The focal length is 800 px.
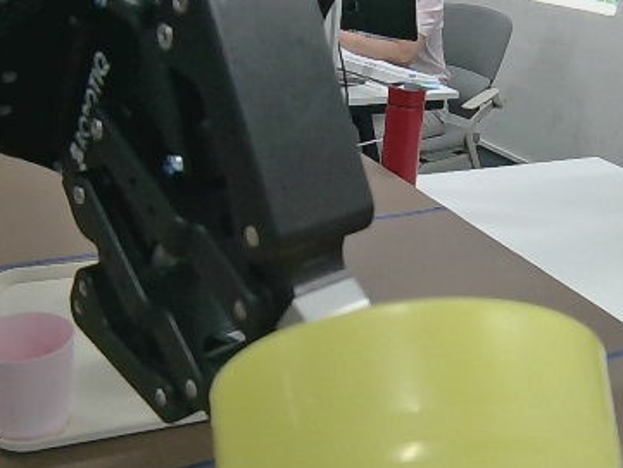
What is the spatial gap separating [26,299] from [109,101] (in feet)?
2.227

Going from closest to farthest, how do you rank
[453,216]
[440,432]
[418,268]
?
[440,432]
[418,268]
[453,216]

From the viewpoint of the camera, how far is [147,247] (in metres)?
0.215

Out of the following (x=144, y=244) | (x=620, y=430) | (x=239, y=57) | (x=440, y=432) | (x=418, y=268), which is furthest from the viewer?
(x=418, y=268)

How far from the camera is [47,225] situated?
1.023 metres

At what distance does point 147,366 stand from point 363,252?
0.777 m

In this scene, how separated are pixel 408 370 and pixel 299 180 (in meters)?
0.067

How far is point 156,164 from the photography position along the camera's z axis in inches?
8.02

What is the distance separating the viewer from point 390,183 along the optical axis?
123.1 centimetres

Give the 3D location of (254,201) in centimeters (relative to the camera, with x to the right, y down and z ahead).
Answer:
(-1.2, -0.7, 17.4)

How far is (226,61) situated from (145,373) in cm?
9.8

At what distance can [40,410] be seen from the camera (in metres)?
0.626

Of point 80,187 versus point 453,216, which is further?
point 453,216

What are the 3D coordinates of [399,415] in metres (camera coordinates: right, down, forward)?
(0.013, 0.027, 0.118)

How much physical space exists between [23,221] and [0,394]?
461mm

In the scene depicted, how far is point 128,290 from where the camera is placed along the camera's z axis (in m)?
0.222

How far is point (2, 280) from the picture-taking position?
867mm

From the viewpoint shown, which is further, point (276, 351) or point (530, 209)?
point (530, 209)

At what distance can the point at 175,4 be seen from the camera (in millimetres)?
178

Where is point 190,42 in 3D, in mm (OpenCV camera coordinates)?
(-26, -42, 177)

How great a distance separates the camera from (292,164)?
0.175 metres

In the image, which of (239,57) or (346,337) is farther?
(239,57)

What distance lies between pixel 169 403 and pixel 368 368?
0.376ft
